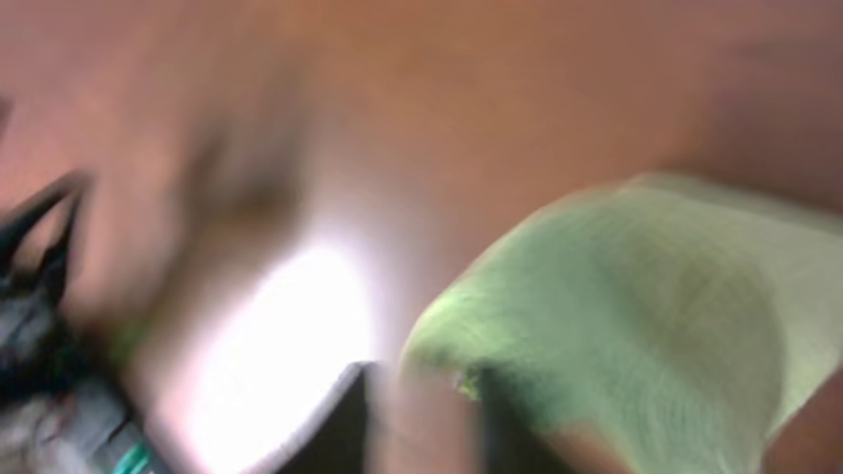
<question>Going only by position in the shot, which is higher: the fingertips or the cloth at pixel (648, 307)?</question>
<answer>The cloth at pixel (648, 307).</answer>
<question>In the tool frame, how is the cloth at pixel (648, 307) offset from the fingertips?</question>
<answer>Right: 16.6 centimetres, down: 10.5 centimetres, forward: 18.8 centimetres.</answer>
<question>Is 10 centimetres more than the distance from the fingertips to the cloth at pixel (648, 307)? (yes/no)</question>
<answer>No.</answer>
